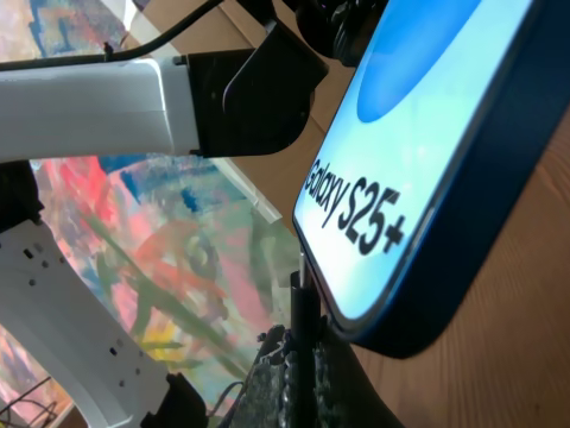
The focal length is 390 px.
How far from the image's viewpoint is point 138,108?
0.215 meters

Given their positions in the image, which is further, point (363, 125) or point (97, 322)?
point (97, 322)

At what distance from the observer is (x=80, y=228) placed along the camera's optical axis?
42.55 inches

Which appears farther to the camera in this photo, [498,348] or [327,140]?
[498,348]

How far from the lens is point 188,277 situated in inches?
41.78

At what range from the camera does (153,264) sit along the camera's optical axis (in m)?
1.072

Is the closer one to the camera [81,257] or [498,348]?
[498,348]

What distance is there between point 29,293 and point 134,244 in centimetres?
79.4

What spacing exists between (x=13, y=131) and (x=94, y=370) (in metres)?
0.195

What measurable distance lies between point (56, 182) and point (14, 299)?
0.860m

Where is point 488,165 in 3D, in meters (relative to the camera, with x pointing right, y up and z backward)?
(0.019, 0.004, -0.034)

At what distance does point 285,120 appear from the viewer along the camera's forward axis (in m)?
0.204

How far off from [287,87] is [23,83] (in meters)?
0.150

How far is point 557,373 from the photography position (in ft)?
0.940

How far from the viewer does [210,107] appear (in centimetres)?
20.7

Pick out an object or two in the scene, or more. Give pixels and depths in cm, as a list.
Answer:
- plug (304,299): 8.8 cm

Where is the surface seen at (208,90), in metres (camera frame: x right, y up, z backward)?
(-0.040, 0.065, -0.205)

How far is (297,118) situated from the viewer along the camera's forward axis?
0.205 m
